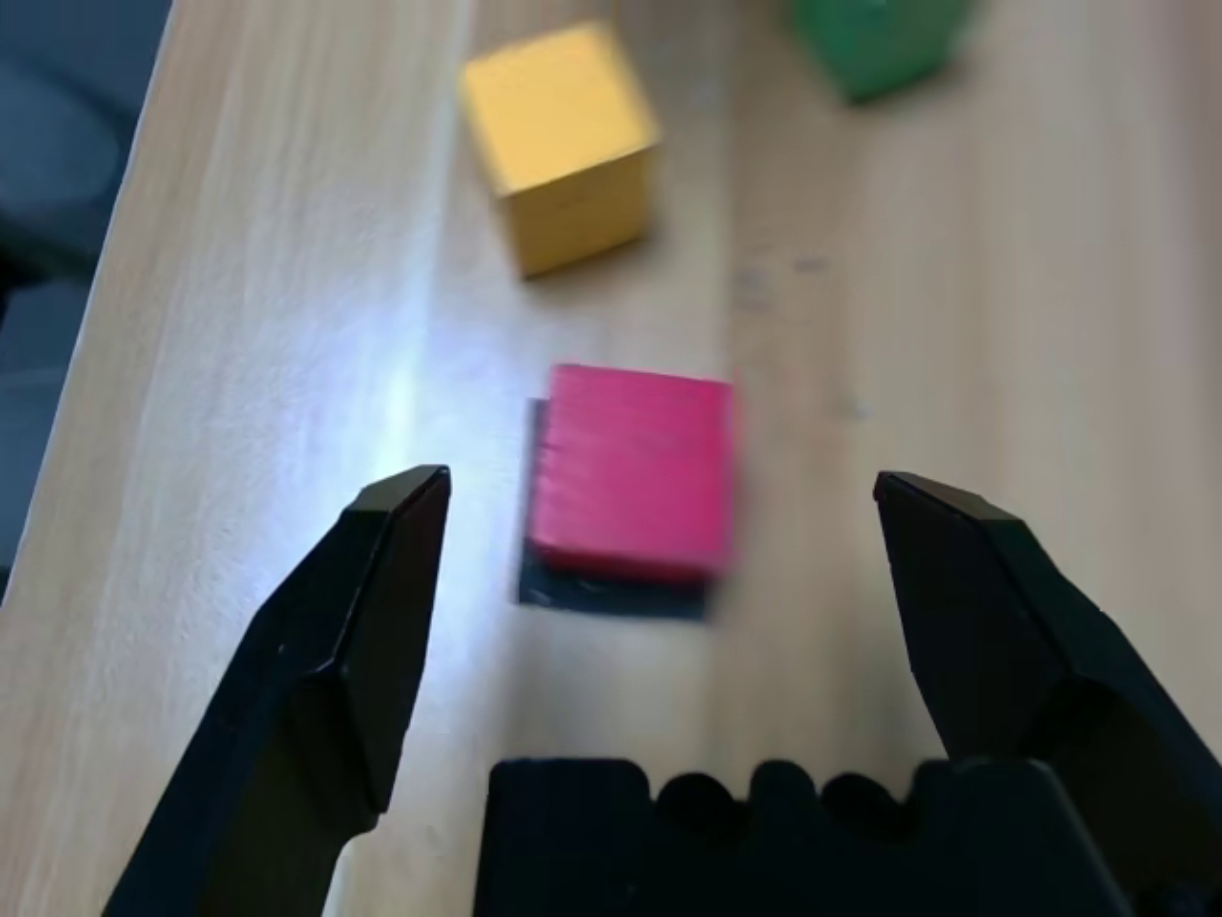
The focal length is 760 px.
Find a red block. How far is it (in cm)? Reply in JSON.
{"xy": [634, 472], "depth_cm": 15.5}
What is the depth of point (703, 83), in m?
0.231
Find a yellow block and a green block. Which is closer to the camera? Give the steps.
Yellow block: pixel (558, 109), depth ≈ 18.0 cm
Green block: pixel (875, 46), depth ≈ 21.8 cm
Compare the depths: 18.0 < 21.8
Closer: yellow block
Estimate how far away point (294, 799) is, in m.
0.075
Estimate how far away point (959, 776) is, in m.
0.062
